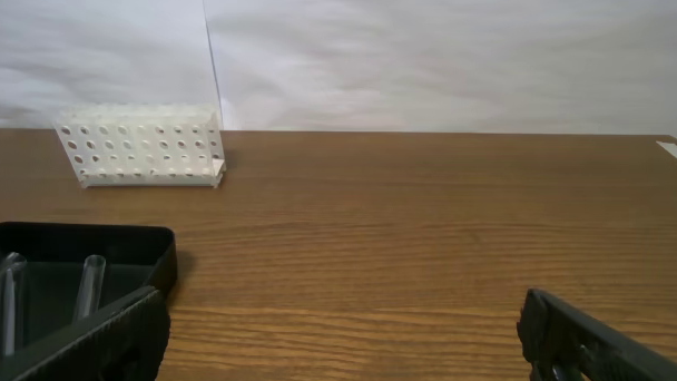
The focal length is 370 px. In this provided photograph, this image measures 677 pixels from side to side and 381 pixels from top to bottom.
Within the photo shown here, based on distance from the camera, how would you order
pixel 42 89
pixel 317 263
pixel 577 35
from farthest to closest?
1. pixel 42 89
2. pixel 577 35
3. pixel 317 263

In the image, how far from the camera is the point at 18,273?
0.340 metres

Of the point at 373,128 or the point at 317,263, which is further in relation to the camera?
the point at 373,128

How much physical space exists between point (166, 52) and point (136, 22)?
55mm

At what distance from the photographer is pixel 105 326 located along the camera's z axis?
0.252 feet

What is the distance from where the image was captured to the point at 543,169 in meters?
0.519

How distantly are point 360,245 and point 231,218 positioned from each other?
0.154 metres

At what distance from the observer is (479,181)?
49.2cm

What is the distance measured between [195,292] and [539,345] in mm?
301

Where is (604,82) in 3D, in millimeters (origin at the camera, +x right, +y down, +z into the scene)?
(423, -171, 574)

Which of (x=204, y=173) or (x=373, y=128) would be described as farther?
(x=373, y=128)

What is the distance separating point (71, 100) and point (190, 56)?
228 millimetres

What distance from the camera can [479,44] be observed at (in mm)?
552

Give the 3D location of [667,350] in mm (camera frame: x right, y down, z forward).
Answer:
(255, 124, 275)

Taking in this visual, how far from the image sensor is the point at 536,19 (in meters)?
0.530

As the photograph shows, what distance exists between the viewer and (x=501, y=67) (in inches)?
22.39

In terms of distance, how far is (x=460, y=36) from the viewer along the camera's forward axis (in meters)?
0.548

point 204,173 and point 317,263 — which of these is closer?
point 317,263

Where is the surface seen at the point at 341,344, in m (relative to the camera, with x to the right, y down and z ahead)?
(0.002, 0.119, 0.279)

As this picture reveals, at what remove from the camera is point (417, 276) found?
1.122 ft

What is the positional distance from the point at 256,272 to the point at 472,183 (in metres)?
0.306

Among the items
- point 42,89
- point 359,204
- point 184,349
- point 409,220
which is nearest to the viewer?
point 184,349

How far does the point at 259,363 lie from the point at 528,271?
0.260 meters
